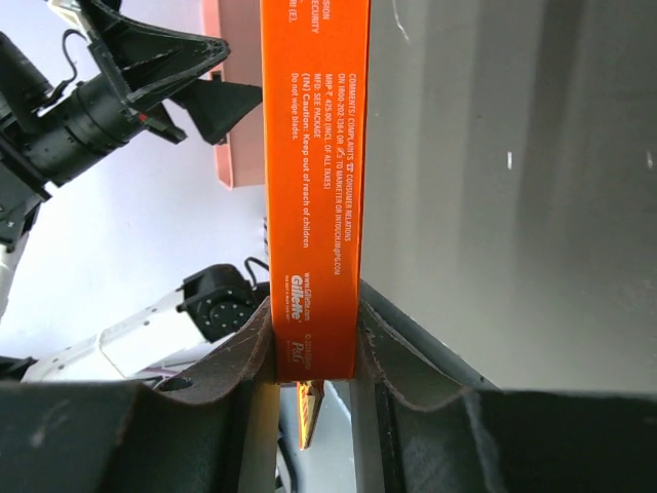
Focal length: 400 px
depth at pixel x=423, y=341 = 287 millimetres.
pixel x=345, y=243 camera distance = 102 millimetres.
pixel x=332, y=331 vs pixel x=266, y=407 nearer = Pixel x=266, y=407.
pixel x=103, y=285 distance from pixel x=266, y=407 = 759 millimetres.
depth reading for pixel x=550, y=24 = 160 millimetres.
